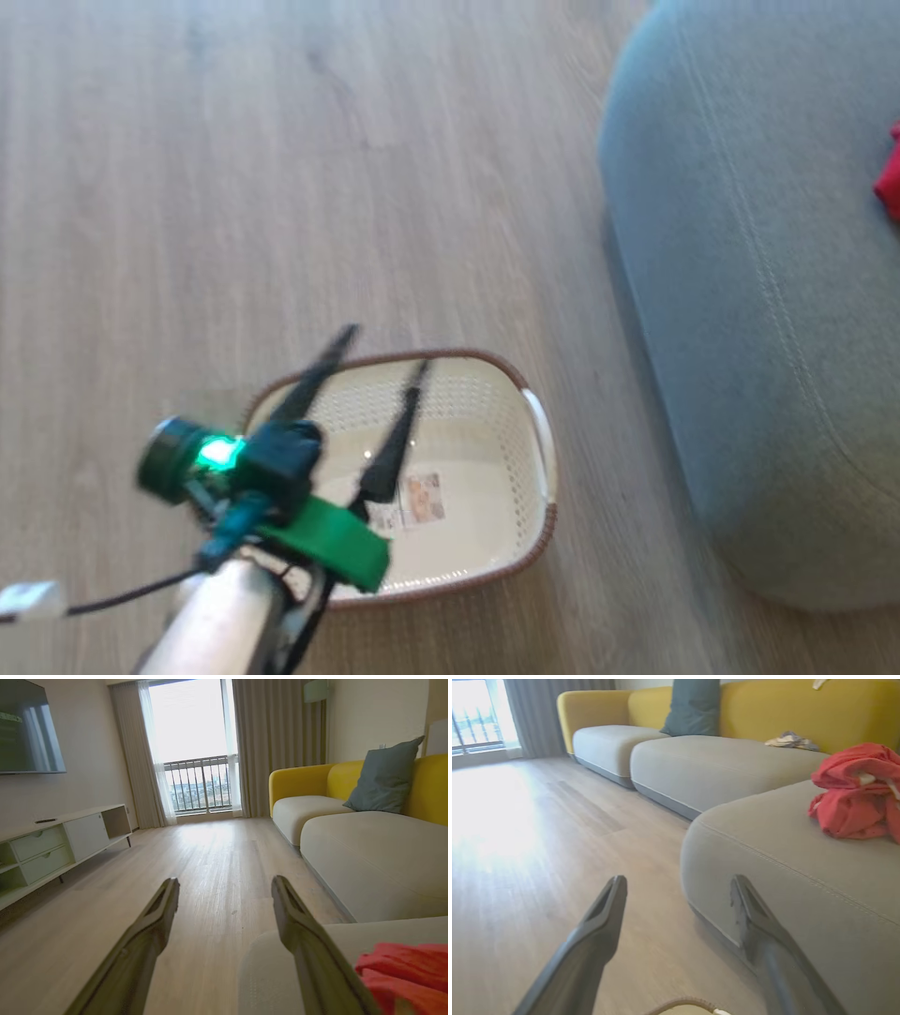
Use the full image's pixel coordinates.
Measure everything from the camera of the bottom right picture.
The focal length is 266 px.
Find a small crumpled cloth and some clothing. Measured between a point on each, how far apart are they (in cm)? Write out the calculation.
Small crumpled cloth: pixel (790, 741), depth: about 120.2 cm
Clothing: pixel (874, 792), depth: about 41.8 cm
Gap in the image plane: about 44.8 cm
Depth gap = 120.2 - 41.8 = 78.4 cm
Straight-line distance = sqrt(gap in the image plane^2 + depth gap^2) = sqrt(44.8^2 + 78.4^2) = 90.3 cm
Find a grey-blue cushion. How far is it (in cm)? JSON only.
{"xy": [695, 701], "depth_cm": 165.8}
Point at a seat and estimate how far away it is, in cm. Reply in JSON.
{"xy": [827, 882], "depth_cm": 39.3}
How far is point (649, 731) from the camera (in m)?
1.877
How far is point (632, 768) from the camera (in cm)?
165.5
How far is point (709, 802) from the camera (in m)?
1.159
